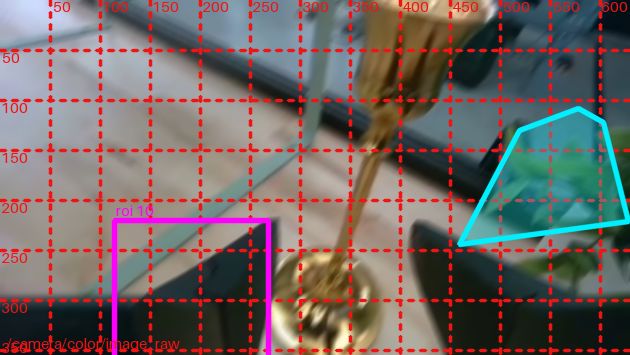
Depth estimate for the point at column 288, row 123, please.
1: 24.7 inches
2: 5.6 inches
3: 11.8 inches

3: 11.8 inches

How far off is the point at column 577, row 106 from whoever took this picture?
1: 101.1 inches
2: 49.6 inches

1: 101.1 inches

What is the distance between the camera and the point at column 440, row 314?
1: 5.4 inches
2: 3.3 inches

2: 3.3 inches

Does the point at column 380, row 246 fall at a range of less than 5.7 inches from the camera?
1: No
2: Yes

1: No

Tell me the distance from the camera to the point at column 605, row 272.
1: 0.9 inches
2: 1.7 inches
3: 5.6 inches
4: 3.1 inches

3: 5.6 inches

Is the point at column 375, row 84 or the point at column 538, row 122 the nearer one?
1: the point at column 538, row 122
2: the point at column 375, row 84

2: the point at column 375, row 84

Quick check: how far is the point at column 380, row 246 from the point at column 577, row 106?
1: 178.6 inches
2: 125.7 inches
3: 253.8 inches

2: 125.7 inches

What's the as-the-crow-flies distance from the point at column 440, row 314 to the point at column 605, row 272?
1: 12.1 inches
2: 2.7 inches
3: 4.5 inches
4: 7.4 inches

3: 4.5 inches

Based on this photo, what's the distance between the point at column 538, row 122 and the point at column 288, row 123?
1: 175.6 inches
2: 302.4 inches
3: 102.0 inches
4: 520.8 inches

3: 102.0 inches

